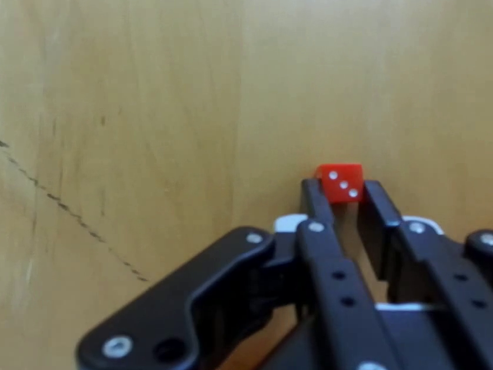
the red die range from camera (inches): 7
